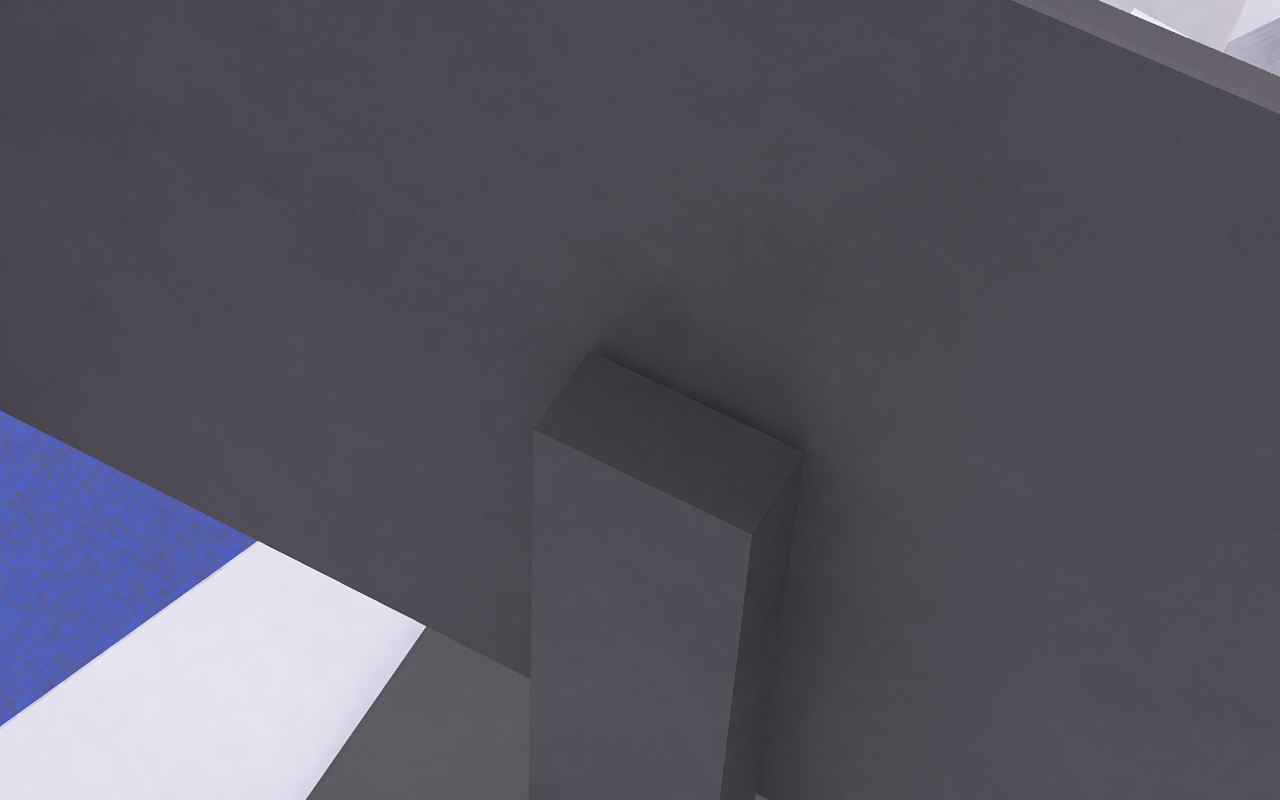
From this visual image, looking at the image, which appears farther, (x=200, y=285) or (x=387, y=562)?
(x=387, y=562)

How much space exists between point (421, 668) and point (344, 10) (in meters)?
0.350

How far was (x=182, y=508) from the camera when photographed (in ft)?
6.320

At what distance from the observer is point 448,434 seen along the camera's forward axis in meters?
0.767

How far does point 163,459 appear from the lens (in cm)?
85.8

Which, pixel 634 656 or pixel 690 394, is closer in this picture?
pixel 690 394

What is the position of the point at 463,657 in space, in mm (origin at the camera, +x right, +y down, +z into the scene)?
(-55, 80, 967)

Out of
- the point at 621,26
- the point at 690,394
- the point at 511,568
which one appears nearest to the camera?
the point at 621,26

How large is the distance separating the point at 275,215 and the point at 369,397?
6.3 centimetres

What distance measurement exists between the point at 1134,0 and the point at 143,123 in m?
0.395

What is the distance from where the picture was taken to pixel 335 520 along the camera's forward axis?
0.832 metres

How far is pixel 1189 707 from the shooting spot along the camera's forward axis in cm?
69.0

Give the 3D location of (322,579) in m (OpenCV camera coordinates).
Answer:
(-0.102, 0.057, 0.993)

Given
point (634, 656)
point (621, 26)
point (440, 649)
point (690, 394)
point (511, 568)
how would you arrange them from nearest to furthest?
point (621, 26) → point (690, 394) → point (634, 656) → point (511, 568) → point (440, 649)

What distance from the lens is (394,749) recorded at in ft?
3.108

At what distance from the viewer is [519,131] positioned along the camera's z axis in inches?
25.84

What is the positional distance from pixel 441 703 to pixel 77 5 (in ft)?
1.040

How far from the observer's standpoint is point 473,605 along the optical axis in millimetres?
828

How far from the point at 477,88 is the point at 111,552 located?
1.297 metres

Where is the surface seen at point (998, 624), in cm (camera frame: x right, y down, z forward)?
(8.1, 5.1, 70.4)

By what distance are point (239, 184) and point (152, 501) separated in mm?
1222

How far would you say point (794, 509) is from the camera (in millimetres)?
707

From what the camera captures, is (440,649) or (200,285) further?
(440,649)
